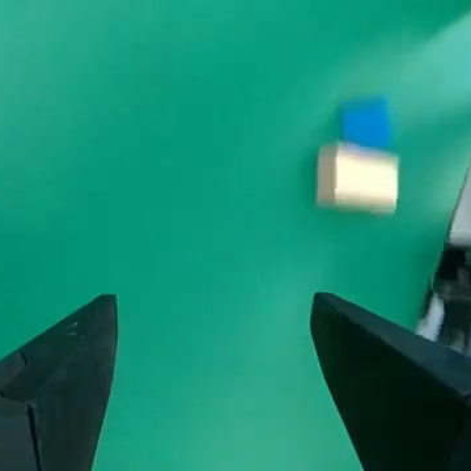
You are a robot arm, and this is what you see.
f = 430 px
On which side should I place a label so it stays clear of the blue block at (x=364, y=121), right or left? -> Left.
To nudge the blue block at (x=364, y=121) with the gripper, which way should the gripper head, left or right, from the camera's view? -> Right.
